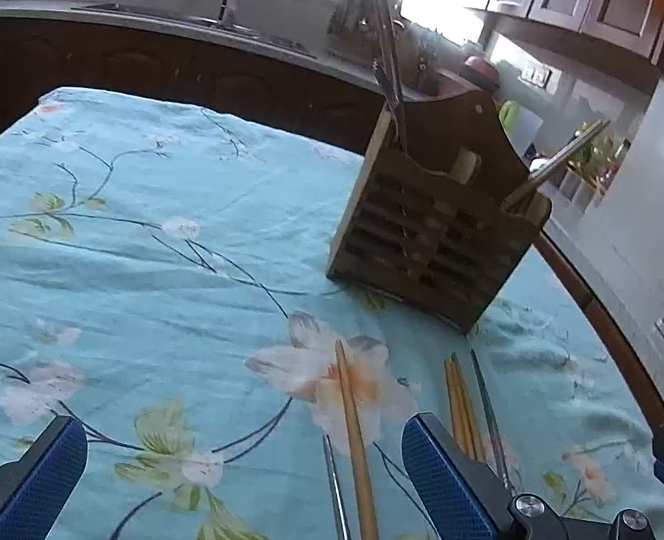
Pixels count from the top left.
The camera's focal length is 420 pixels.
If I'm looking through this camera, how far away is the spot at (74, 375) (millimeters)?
approximately 179 mm
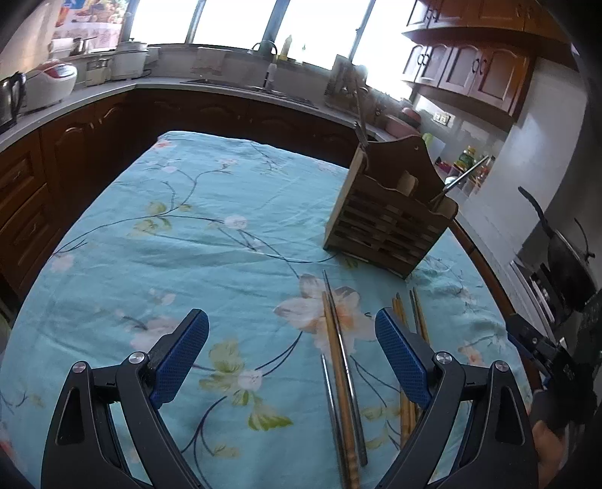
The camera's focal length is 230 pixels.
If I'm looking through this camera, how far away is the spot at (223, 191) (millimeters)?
approximately 343 mm
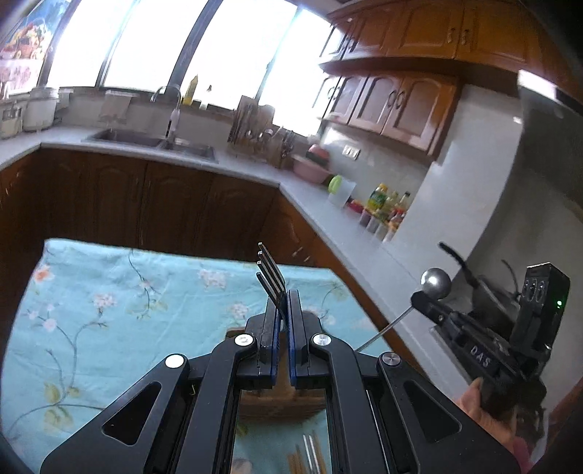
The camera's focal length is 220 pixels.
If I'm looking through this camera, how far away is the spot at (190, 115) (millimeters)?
approximately 1301 mm
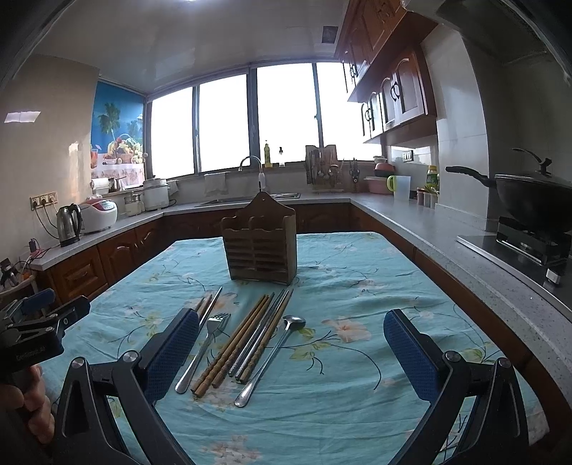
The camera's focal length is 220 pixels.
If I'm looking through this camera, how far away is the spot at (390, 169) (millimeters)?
approximately 1647 mm
